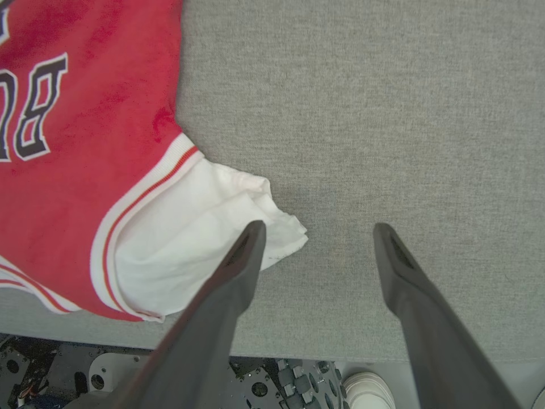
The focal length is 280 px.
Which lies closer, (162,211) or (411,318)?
(411,318)

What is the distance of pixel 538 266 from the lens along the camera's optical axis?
0.534 feet

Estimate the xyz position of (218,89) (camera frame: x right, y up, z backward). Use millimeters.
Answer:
(-31, 68, -168)

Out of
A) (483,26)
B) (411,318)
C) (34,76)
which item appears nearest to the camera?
(411,318)

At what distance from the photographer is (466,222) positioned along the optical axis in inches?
6.46

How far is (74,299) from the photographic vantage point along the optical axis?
0.18m

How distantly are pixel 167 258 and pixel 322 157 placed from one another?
10.5 cm

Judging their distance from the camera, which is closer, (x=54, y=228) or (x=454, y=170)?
(x=454, y=170)

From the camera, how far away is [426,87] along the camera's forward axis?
15.4 centimetres

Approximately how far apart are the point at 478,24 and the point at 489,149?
2.93 inches

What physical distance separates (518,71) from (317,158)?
0.13 meters

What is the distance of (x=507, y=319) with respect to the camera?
0.572 feet

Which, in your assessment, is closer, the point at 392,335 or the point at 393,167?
the point at 393,167

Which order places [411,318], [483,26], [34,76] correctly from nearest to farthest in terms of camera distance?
[411,318] < [483,26] < [34,76]

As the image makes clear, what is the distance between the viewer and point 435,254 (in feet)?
0.56

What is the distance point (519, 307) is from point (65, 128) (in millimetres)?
321

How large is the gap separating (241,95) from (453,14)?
0.13 m

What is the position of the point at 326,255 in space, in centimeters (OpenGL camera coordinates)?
(3.6, -3.4, -18.1)

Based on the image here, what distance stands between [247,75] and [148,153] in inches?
2.92

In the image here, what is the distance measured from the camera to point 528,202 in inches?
6.15

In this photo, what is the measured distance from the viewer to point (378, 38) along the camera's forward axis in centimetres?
15.3

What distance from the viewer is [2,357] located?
17.35 inches

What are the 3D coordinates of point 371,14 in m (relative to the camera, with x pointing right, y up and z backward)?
(0.057, 0.110, -0.152)
